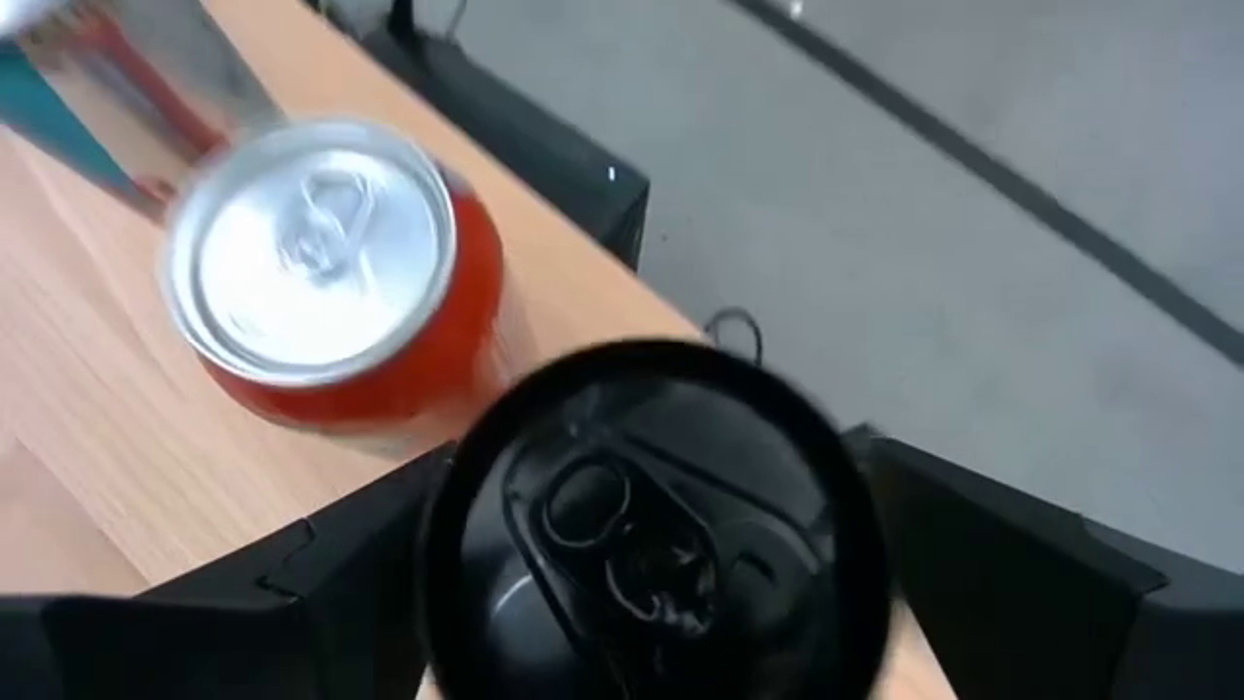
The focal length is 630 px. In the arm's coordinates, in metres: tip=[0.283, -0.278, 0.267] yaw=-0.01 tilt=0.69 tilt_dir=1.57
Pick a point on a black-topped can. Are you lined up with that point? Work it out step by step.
Black-topped can: at (652, 529)
Going straight down, the gripper lands at: (677, 460)
Error right in the picture ≈ -0.006 m
Error up in the picture ≈ -0.014 m
Picture right, in the arm's axes = (cos(yaw), sin(yaw)) = (cos(-0.01), sin(-0.01)) = (1.000, -0.010)
Picture up, in the arm's axes = (-sin(yaw), cos(yaw)) = (0.010, 1.000)
Move = error right · picture right + error up · picture up = -0.006 · (1.000, -0.010) + (-0.014) · (0.010, 1.000) = (-0.006, -0.014) m
New position = tip + move = (0.283, -0.278) + (-0.006, -0.014) = (0.277, -0.292) m
Distance to move = √((-0.006)² + (-0.014)²) = 0.015 m
Lined up (within 0.02 m)? 0.015 < 0.02, so yes
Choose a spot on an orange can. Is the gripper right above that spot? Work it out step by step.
Orange can: at (331, 273)
Going straight down, the gripper lands at: (677, 460)
Error right in the picture ≈ -0.063 m
Error up in the picture ≈ 0.033 m
Picture right, in the arm's axes = (cos(yaw), sin(yaw)) = (cos(-0.01), sin(-0.01)) = (1.000, -0.010)
Picture up, in the arm's axes = (-sin(yaw), cos(yaw)) = (0.010, 1.000)
Move = error right · picture right + error up · picture up = -0.063 · (1.000, -0.010) + 0.033 · (0.010, 1.000) = (-0.063, 0.034) m
New position = tip + move = (0.283, -0.278) + (-0.063, 0.034) = (0.220, -0.244) m
Distance to move = √((-0.063)² + 0.034²) = 0.072 m
Lined up (within 0.02 m)? 0.072 ≥ 0.02, so no
